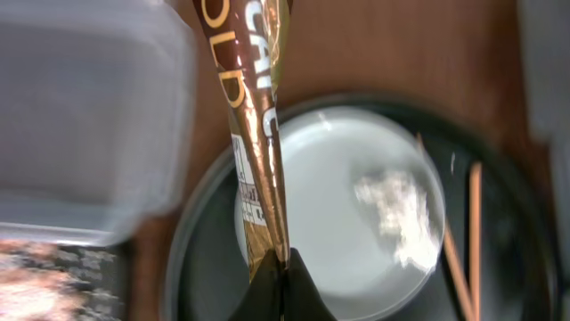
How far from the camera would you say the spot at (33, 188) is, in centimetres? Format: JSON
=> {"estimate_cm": 25.0}
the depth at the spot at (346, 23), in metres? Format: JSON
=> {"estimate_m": 0.278}
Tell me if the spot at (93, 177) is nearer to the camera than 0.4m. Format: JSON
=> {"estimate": true}
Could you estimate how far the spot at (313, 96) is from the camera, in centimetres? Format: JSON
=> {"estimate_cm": 27.4}
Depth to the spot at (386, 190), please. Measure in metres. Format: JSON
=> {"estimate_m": 0.271}
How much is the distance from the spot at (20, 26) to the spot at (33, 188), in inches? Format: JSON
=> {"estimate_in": 5.7}
